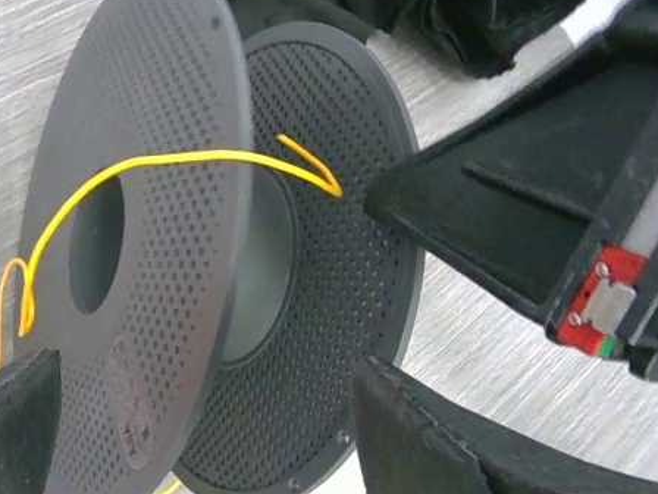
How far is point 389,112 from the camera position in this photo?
21.6 cm

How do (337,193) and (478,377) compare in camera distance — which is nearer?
(337,193)

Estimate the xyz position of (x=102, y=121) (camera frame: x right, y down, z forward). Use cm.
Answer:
(-7.9, -4.4, 21.5)

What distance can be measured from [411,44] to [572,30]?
158 mm

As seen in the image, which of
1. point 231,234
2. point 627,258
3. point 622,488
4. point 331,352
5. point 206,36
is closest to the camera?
point 622,488

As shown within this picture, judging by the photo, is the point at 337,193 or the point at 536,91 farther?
the point at 337,193

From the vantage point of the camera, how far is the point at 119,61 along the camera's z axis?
0.708ft

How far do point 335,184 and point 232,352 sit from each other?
73 millimetres

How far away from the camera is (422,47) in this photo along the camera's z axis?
1.581 ft

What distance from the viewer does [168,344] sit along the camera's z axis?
0.557 ft

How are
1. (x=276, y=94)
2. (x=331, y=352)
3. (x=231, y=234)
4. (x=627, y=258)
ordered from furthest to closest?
(x=276, y=94) → (x=331, y=352) → (x=231, y=234) → (x=627, y=258)

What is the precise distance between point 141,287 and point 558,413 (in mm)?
355

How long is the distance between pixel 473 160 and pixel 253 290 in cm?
9.2

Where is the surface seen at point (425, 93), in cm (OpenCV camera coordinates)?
(6.5, -10.7, 47.3)

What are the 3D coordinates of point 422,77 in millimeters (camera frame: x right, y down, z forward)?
(63, -119, 475)

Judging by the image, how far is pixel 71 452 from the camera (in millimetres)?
204

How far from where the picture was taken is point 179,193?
17.9 cm

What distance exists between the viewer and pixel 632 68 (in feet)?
0.488

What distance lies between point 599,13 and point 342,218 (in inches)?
17.73

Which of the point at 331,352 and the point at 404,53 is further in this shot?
the point at 404,53

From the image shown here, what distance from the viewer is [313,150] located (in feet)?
0.761

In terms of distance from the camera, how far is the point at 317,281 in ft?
0.734

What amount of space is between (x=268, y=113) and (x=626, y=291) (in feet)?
0.522
